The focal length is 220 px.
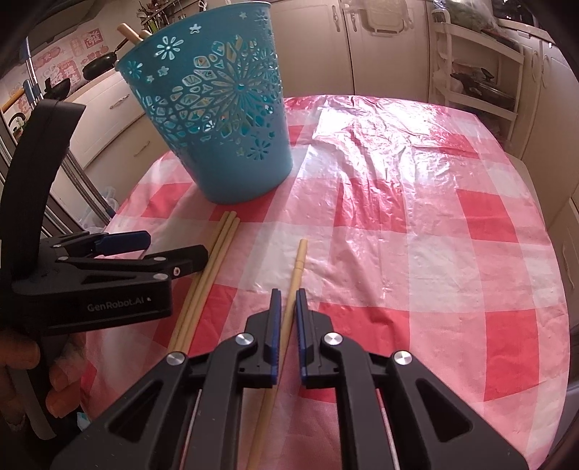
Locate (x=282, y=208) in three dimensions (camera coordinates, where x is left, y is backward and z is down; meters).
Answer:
(0.006, -0.179, -0.027)

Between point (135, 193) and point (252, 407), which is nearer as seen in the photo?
point (252, 407)

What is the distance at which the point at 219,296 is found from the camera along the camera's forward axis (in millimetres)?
141

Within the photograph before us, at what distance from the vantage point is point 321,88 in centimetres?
89.1

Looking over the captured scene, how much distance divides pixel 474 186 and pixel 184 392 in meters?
0.249

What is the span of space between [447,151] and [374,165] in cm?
9.8

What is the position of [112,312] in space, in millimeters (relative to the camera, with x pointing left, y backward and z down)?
(77, -69, 31)

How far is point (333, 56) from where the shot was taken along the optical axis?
730mm

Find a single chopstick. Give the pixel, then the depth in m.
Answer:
[298,268], 0.141 m

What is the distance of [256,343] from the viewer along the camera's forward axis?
0.255ft

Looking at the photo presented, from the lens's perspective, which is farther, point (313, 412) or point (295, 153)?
point (295, 153)

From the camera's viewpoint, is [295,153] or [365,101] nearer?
[295,153]

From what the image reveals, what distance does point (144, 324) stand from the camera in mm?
137

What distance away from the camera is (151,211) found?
0.220 meters

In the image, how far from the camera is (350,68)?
75.4cm

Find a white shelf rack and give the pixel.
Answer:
[481, 72]

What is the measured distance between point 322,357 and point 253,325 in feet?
0.113

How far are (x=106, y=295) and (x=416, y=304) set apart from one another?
15.7 cm

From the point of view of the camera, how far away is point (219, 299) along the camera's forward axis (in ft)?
0.458
